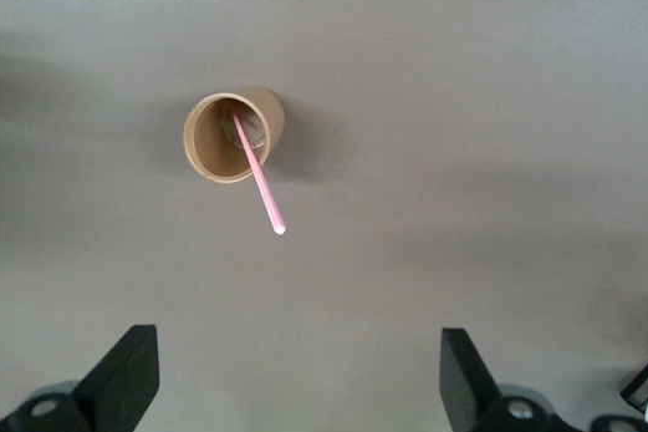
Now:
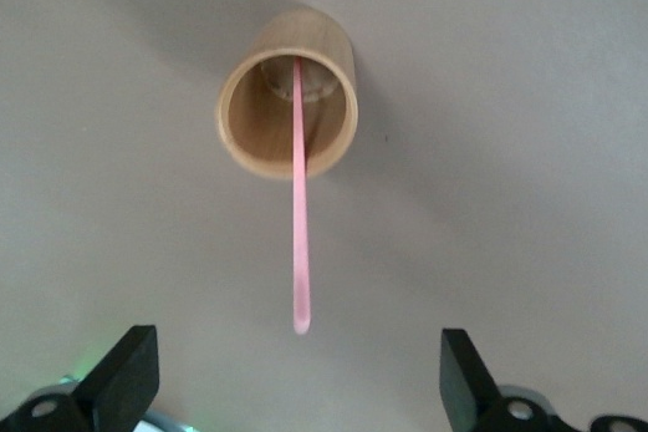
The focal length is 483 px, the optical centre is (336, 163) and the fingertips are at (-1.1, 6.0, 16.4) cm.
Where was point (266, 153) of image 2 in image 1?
[239, 171]
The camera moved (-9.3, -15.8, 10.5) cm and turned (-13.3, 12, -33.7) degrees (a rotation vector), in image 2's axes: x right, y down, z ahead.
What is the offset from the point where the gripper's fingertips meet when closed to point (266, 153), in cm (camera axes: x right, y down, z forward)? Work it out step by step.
In image 1: (239, 171)
Lens distortion: small
With the camera's turn undone = (239, 171) rotated by (13.3, -12, 33.7) degrees = (175, -33)
Disparity in y = -33 - 153 = -186 px
Pixels from centre = -33 - 163 = -196 px
Depth = (focal length * move down - pixels from centre * move ahead) / disparity = (483 * (-15.8) - (-196) * 10.5) / (-186) = (-7631.4 - (-2058)) / (-186) = -5573.4 / (-186) = 30.0 cm
Right of the camera = (x - centre x) * depth / focal length = (266 - 336) * 30.0 / 483 = -4.3 cm
Down from the camera = (y - centre y) * depth / focal length = (153 - 163) * 30.0 / 483 = -0.6 cm
Offset = (right, down, depth) - fingertips = (-4.3, -0.6, 30.0) - (-1.1, 6.0, 16.4) = (-3.2, -6.6, 13.6) cm
Would closing now pinch that exact spot? no
